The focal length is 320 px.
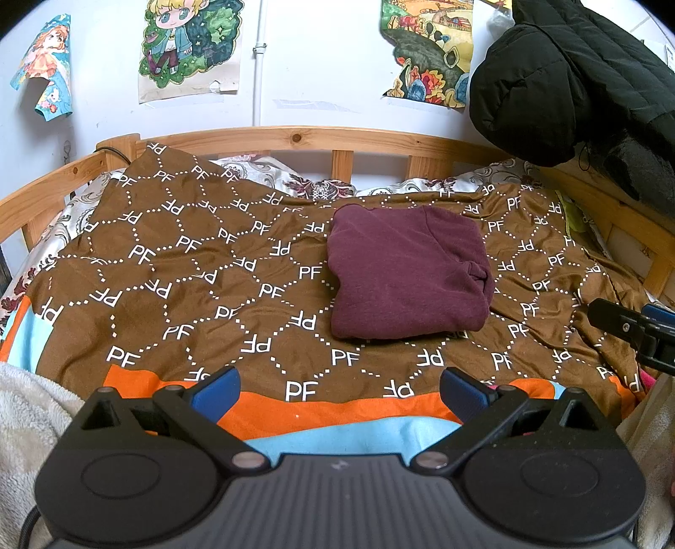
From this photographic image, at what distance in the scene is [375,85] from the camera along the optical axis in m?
0.636

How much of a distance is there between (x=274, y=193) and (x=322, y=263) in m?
0.210

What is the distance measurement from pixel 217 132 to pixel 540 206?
696mm

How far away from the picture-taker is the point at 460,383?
11.7 centimetres

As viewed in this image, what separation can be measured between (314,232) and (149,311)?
290mm

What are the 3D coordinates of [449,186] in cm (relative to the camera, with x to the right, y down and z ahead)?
(24.9, -24.5, 65.9)

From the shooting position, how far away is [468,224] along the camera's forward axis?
43.7cm

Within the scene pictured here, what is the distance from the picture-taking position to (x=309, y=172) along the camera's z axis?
27.04 inches

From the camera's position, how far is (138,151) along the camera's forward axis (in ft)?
1.807

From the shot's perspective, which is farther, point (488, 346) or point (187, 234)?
point (187, 234)

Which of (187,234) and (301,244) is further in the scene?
(301,244)

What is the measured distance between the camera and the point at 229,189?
539 mm

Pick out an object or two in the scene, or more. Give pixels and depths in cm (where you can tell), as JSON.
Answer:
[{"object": "fleecy white blanket", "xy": [25, 406]}, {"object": "wooden bed rail", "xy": [295, 139], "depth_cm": 62.6}, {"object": "maroon garment", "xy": [405, 270], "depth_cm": 39.0}, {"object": "brown patterned bedspread", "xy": [190, 270], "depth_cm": 38.6}]

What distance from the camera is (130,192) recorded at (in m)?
0.377

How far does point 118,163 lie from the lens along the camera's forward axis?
530 mm

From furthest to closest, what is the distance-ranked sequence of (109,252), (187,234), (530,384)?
(187,234), (109,252), (530,384)

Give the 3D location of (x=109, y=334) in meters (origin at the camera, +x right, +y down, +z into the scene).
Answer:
(-0.233, 0.041, 0.253)

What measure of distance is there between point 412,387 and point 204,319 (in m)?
0.249
